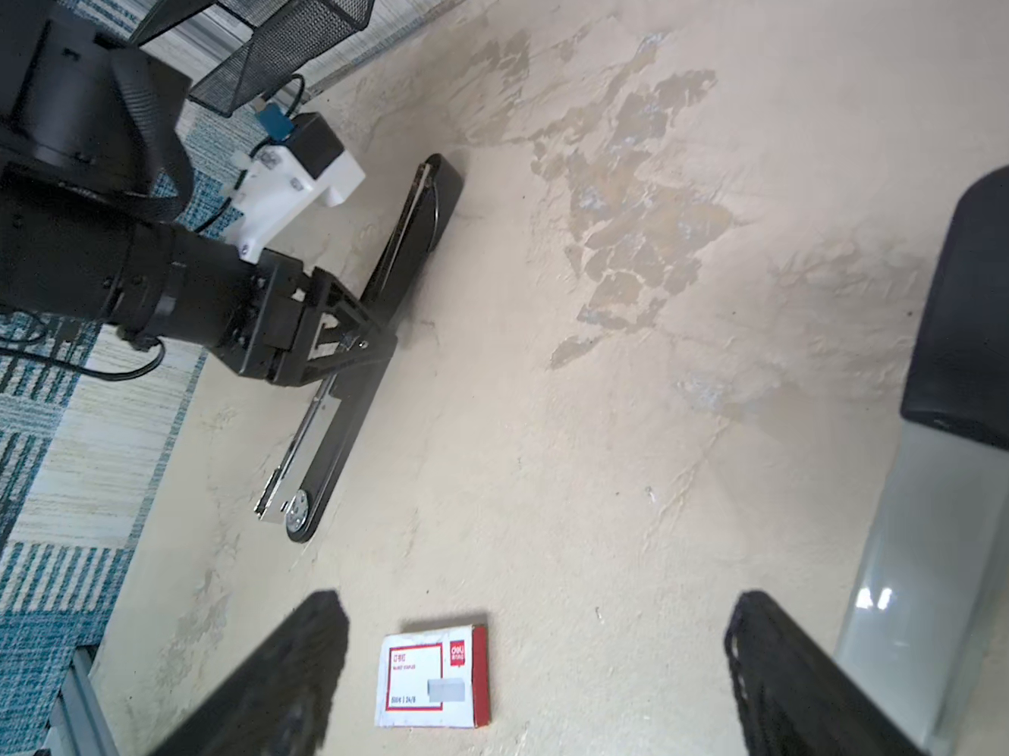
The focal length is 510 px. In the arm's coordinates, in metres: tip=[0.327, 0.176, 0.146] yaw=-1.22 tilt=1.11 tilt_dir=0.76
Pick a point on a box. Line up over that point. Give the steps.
Box: at (432, 665)
Going straight down, the gripper lands at: (756, 627)
Gap right in the picture ≈ -0.160 m
Gap up in the picture ≈ -0.014 m
Picture right, in the arm's axes = (cos(yaw), sin(yaw)) = (cos(-1.22), sin(-1.22)) = (0.344, -0.939)
Picture up, in the arm's axes = (-sin(yaw), cos(yaw)) = (0.939, 0.344)
Move = gap right × picture right + gap up × picture up = -0.160 × (0.344, -0.939) + (-0.014) × (0.939, 0.344) = (-0.068, 0.145) m
New position = tip + move = (0.327, 0.176) + (-0.068, 0.145) = (0.259, 0.321) m
Length of the move = √((-0.068)² + 0.145²) = 0.160 m
Lined up before moving (within 0.02 m)? 0.160 ≥ 0.02, so no
